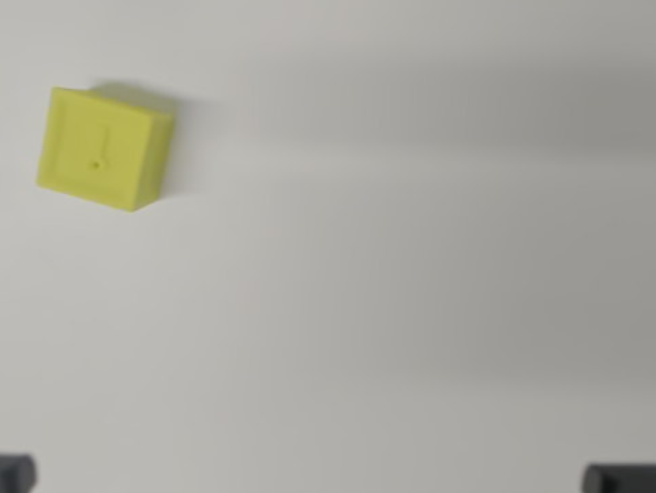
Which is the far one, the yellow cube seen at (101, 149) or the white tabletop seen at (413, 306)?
The white tabletop is further.

